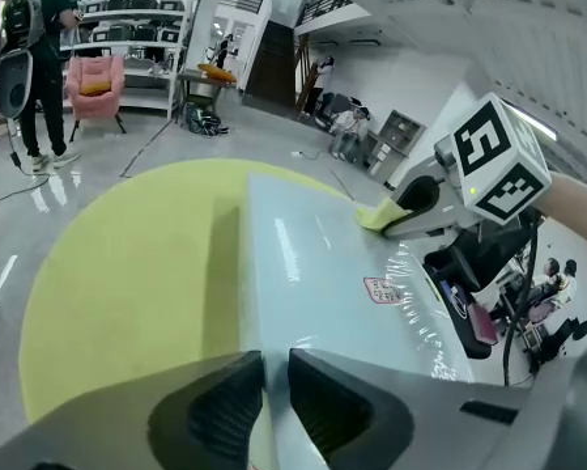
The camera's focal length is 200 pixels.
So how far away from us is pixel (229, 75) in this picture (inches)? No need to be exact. about 88 in
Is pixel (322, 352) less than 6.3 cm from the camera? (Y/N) N
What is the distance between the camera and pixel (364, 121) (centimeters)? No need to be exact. about 357 cm
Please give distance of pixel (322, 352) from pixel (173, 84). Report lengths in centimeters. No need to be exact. about 322 cm
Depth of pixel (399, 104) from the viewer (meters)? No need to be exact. about 3.32 m
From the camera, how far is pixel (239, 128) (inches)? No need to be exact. about 111 in
